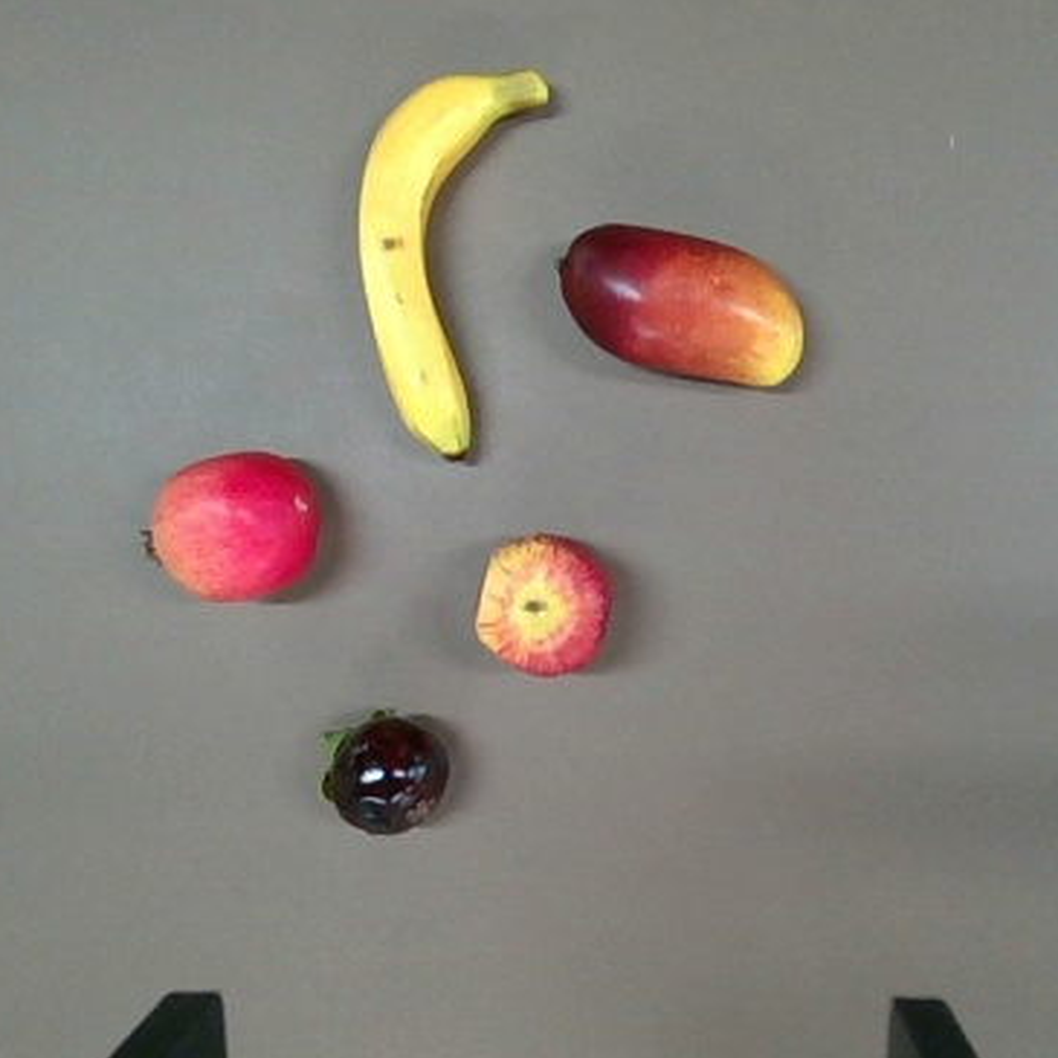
**open gripper how much for the plain red round fruit located at <233, 537>?
A) 7.7 cm
B) 4.3 cm**
A

**How far is the banana from where the picture was taken?
A) 26.0 cm
B) 54.3 cm**
B

**From this vantage point, how far off is the plain red round fruit located at <233, 537>?
A) 53.2 cm
B) 91.5 cm**
A

